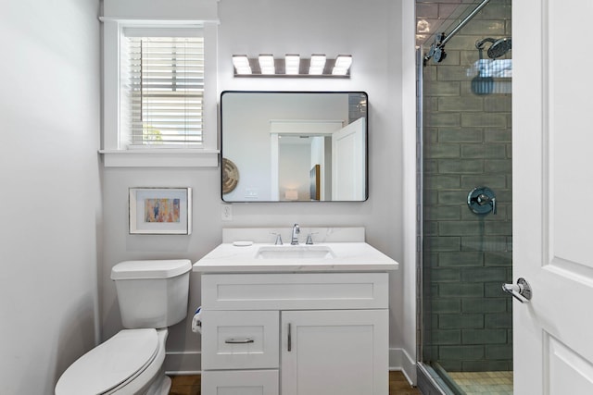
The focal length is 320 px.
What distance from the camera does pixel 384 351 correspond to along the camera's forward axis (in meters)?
1.49

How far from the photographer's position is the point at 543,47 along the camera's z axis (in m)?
0.86

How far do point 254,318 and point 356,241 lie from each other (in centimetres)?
86

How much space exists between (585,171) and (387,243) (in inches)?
56.0

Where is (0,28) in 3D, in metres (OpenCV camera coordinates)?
(-1.17, -0.67, 1.28)

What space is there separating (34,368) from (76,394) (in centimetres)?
42

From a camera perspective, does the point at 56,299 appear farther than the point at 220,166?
No

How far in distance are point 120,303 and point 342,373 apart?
3.99ft

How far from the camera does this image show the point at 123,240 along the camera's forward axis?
2035 millimetres

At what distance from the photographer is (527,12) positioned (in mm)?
911

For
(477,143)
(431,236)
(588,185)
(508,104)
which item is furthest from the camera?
(431,236)

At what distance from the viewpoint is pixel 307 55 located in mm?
2074

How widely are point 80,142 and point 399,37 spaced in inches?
80.2

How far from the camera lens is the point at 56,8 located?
1.60 meters

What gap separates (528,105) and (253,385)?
4.94 feet

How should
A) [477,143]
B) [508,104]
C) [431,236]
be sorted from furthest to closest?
[431,236], [477,143], [508,104]

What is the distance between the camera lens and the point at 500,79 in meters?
1.23

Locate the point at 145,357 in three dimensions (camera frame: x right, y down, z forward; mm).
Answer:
(-667, 711, 1428)

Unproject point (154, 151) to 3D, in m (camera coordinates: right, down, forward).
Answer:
(-0.89, -0.29, 2.01)

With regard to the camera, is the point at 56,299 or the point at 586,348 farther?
the point at 56,299

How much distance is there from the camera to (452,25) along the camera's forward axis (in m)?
1.57

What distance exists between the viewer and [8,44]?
1315 millimetres

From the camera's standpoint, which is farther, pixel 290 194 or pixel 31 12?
pixel 290 194
